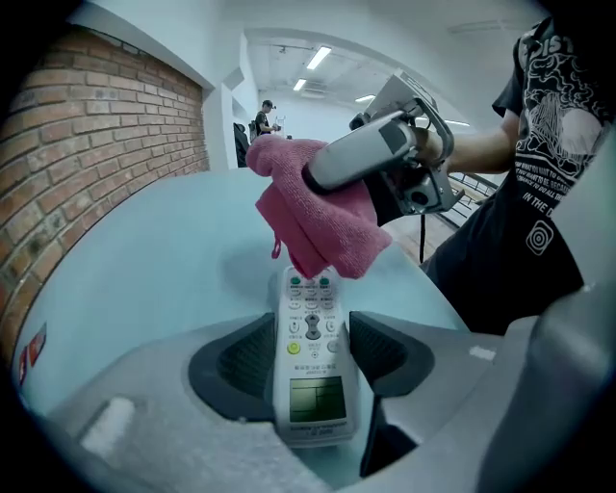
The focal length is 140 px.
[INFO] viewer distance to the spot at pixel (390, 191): 13.5 centimetres
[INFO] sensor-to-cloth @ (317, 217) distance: 7.6 centimetres
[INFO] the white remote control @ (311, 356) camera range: 7.7 centimetres
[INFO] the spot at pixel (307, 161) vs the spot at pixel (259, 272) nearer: the spot at pixel (307, 161)
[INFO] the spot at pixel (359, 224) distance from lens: 8.0 centimetres
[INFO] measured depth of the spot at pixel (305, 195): 7.6 centimetres
